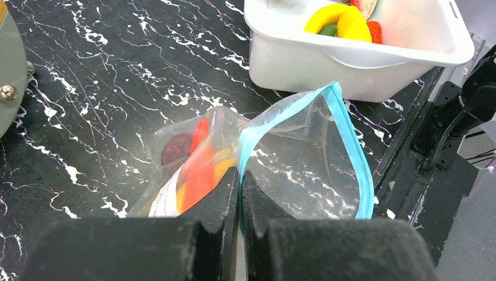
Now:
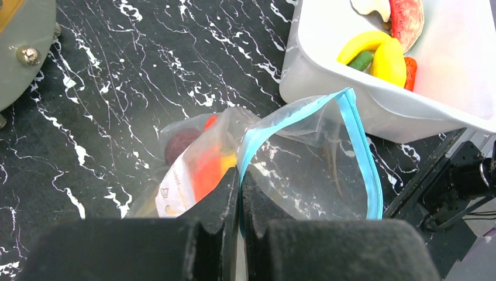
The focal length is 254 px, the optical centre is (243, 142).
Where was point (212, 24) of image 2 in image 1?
[173, 32]
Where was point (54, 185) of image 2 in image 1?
[52, 207]
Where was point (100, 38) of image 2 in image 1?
[72, 67]
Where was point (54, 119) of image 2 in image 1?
[42, 147]
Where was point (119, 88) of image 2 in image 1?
[97, 107]
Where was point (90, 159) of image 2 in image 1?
[82, 176]
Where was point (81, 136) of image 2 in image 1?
[70, 157]
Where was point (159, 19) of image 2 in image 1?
[124, 38]
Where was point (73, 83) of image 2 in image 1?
[55, 112]
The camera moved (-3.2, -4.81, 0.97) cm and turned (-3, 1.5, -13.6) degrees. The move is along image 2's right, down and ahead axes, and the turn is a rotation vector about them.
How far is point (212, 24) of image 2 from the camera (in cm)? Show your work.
Same point in image 1: (173, 32)
Lens distortion: small
Corrected for the turn = (173, 32) rotated by (3, -1.5, 13.6) degrees = (194, 0)
Shift in y = 0 - 24 = -24 px
Pixels from centre = 0 - 142 = -142 px
Depth = (focal length * move down - pixels from centre * move ahead) / shift = (254 * (-4.81) - (-142) * 0.97) / (-24) = (-1221.74 - (-137.74)) / (-24) = -1084 / (-24) = 45.2 cm
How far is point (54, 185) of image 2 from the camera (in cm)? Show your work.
Same point in image 1: (52, 207)
Lens distortion: small
Corrected for the turn = (52, 207) rotated by (3, -1.5, 13.6) degrees = (34, 146)
Shift in y = 146 - 185 = -39 px
Pixels from centre = 146 - 142 = 4 px
Depth = (focal length * move down - pixels from centre * move ahead) / shift = (254 * (-4.81) - 4 * 0.97) / (-39) = (-1221.74 - 3.88) / (-39) = -1225.62 / (-39) = 31.4 cm
